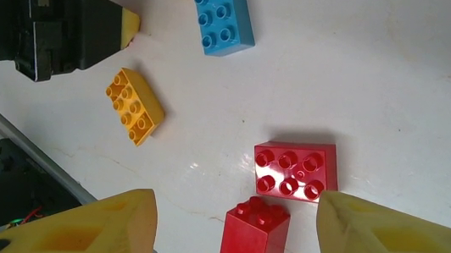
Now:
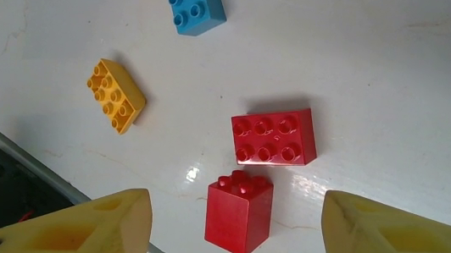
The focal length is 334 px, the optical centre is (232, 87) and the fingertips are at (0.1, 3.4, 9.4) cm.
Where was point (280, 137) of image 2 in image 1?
[304, 173]
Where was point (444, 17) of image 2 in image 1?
out of view
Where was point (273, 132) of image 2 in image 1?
[297, 167]
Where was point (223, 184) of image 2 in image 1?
[241, 213]
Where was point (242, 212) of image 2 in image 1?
[260, 244]
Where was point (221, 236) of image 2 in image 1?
out of view
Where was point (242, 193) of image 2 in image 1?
[260, 224]
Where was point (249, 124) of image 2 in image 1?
[273, 156]
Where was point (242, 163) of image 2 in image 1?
[261, 193]
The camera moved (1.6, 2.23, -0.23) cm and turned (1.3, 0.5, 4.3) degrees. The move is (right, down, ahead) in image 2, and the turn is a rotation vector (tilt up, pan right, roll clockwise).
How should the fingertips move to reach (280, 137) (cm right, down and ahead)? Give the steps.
Match in image 1: (304, 173)
Lens distortion: small
Corrected for the turn = (304, 173) rotated by (-1.3, -0.5, -4.3) degrees = (308, 175)
Shift in y = 175 - 137 = 38 px
Pixels from centre = 175 - 87 = 88 px
Depth = (focal length · move down - pixels from centre · move ahead) / shift = (334 · 2.23 - 88 · (-0.23)) / 38 = (744.82 - (-20.24)) / 38 = 765.06 / 38 = 20.1 cm
Right of the camera = (x - centre x) · depth / focal length = (280 - 232) · 20.1 / 334 = 2.9 cm
Down from the camera = (y - centre y) · depth / focal length = (137 - 87) · 20.1 / 334 = 3.0 cm
From the fingertips = (right, down, depth) - fingertips = (2.9, 3.0, 20.1) - (0.1, 3.4, 9.4) = (2.8, -0.4, 10.7) cm
Between the fingers? no
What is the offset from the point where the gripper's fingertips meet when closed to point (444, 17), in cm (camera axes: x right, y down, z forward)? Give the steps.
Match in image 1: out of view, so can't triangulate
Estimated depth ≈ 16.5 cm
Right of the camera = (x - centre x) · depth / focal length = (444 - 232) · 16.5 / 334 = 10.5 cm
Down from the camera = (y - centre y) · depth / focal length = (17 - 87) · 16.5 / 334 = -3.5 cm
From the fingertips = (right, down, depth) - fingertips = (10.5, -3.5, 16.5) - (0.1, 3.4, 9.4) = (10.4, -6.9, 7.1) cm
Between the fingers? no
